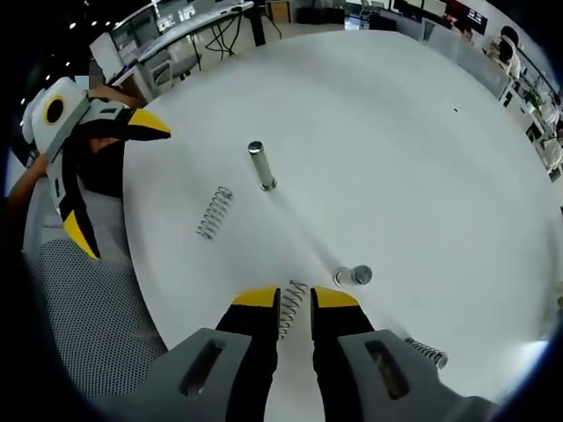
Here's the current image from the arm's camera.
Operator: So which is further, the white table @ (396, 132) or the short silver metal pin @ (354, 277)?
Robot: The white table
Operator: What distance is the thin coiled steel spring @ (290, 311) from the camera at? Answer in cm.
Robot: 13.4 cm
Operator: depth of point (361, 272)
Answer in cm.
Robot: 9.0 cm
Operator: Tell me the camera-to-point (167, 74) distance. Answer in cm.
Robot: 132.4 cm
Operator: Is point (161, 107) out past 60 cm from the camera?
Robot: No
